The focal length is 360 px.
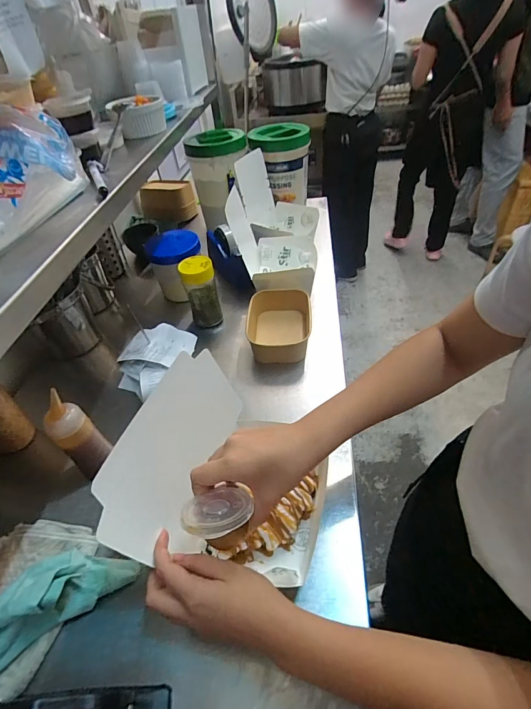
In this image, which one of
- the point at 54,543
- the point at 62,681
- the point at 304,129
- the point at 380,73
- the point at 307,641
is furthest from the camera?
the point at 380,73

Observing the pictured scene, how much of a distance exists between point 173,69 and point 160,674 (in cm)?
100.5

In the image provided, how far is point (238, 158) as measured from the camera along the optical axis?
900 mm

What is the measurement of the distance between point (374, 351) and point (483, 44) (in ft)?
4.544

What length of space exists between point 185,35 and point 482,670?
3.772 feet

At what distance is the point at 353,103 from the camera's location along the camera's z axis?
1652mm

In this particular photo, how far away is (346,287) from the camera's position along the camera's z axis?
2.122m

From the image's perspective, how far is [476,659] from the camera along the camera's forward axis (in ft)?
0.974

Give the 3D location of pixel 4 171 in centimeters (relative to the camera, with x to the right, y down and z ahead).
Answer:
(-25.0, -17.5, 34.4)

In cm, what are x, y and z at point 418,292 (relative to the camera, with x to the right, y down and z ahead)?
(84.0, -34.2, 197.1)

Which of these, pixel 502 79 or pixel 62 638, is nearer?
pixel 62 638

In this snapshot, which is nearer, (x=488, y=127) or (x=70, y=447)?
(x=70, y=447)

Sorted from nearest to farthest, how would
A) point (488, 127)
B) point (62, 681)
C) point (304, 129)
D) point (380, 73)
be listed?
point (62, 681) < point (304, 129) < point (380, 73) < point (488, 127)

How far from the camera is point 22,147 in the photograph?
0.330 m

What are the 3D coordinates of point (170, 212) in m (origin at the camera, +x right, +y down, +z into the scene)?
(-0.289, -0.429, 1.086)

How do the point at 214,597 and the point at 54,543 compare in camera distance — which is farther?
the point at 54,543

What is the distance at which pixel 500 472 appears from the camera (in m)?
0.318

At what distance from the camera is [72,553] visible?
0.403 meters

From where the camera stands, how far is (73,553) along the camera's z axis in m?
0.403

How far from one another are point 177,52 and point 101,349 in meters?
0.638

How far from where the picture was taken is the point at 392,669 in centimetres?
28.5

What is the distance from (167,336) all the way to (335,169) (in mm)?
1602

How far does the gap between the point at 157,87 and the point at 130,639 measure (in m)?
0.943
